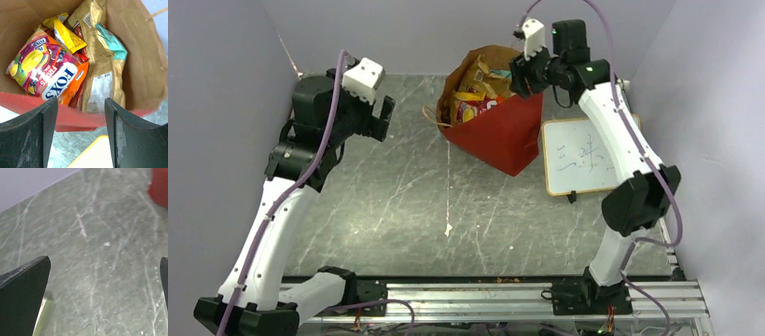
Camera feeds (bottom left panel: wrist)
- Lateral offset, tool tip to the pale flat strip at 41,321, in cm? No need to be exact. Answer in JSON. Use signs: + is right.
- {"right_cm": -17}
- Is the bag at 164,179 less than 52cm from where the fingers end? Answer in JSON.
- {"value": true}
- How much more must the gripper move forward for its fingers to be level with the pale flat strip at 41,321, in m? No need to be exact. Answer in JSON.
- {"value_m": 0.06}
